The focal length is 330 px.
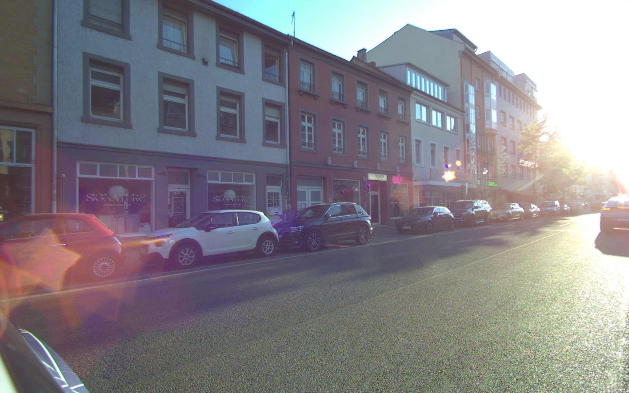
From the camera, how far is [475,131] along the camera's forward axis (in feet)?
108

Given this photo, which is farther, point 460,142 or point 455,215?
point 460,142

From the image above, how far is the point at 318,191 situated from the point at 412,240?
6126mm

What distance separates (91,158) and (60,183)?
1148mm

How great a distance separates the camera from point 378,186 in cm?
2639

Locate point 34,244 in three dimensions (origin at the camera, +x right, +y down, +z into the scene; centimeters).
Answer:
(-544, 93, 647)

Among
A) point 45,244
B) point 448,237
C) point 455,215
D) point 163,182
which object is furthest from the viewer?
point 455,215

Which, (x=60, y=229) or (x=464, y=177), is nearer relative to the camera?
(x=60, y=229)

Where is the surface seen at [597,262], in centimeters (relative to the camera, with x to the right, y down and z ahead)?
(689, 156, 783)

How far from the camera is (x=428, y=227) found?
55.7 feet

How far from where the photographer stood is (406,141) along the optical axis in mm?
24217

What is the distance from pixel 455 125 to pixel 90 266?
31.0 meters

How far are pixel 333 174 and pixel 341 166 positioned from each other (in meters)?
0.84

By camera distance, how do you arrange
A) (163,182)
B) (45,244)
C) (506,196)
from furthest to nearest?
(506,196) → (163,182) → (45,244)

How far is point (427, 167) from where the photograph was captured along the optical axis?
26179 mm

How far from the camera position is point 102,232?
24.1 ft

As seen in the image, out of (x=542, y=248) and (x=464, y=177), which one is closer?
(x=542, y=248)

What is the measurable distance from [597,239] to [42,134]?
63.6 feet

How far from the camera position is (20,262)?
631 centimetres

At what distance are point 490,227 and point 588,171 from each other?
35111mm

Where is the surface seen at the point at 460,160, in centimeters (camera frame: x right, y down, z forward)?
(1421, -318, 3077)

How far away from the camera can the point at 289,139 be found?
1640 centimetres

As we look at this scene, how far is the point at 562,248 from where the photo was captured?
1009 cm
